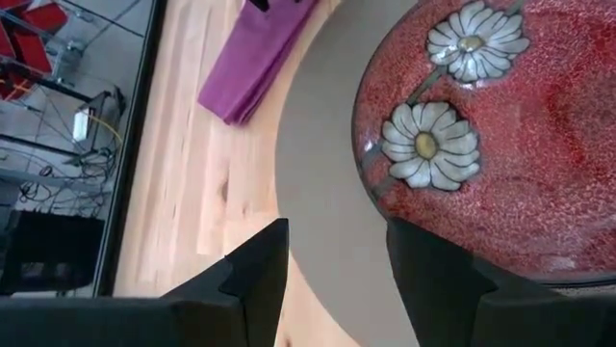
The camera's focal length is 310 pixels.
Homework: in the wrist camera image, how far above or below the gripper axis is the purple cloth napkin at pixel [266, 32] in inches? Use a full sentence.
Aligning the fingers with the purple cloth napkin at pixel [266, 32], as seen in the wrist camera, takes a vertical move of 3.6 inches up.

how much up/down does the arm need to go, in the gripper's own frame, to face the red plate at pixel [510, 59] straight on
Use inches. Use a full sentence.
Relative to where the jaws point in the wrist view, the red plate at pixel [510, 59] is 2.3 inches up.

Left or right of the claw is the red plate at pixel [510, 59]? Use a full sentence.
In the photo, the red plate at pixel [510, 59] is found to the right of the gripper.

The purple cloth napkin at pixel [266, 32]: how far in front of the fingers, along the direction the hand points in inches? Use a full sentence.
Counting only the direction the gripper points, the purple cloth napkin at pixel [266, 32] is ahead of the jaw tips by 12.1 inches.

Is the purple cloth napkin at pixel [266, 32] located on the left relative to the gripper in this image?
yep

